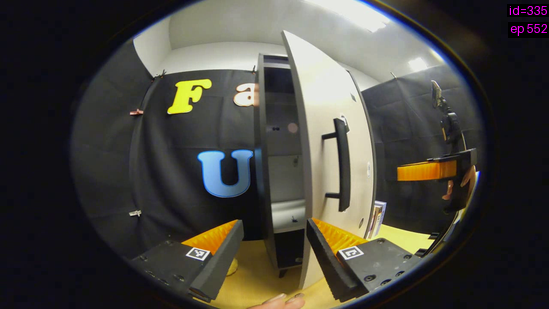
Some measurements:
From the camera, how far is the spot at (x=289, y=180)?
0.652 meters
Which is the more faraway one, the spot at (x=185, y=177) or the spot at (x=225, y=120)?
The spot at (x=225, y=120)
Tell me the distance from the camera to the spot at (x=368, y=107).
1.095 meters
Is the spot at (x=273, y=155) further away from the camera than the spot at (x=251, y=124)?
No
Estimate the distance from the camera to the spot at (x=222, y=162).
0.736 meters
